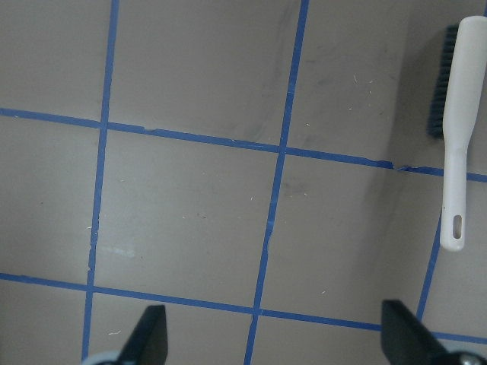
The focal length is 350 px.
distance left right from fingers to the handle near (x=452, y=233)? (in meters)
right by 0.226
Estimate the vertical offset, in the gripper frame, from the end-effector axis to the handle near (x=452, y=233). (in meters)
down by 0.026
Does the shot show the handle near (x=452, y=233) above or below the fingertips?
above
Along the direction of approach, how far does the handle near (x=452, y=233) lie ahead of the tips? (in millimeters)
249
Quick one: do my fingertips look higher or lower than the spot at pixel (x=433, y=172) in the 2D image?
lower
